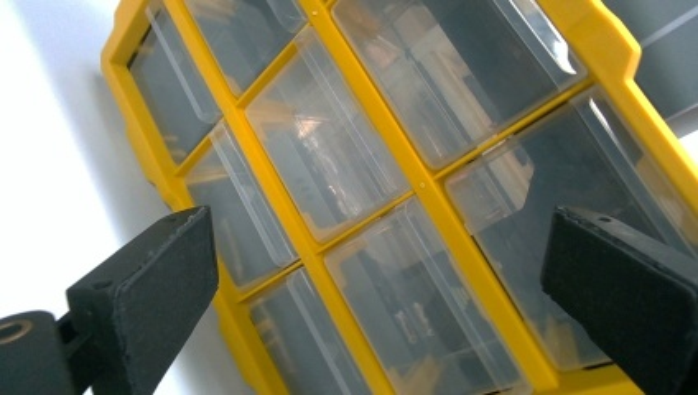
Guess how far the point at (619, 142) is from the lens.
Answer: 5.7 inches
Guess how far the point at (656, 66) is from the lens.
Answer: 62.1 inches
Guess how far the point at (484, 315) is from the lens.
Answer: 7.4 inches
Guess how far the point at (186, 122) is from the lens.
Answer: 11.4 inches
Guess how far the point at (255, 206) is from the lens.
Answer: 10.0 inches
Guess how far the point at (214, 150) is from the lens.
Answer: 11.0 inches
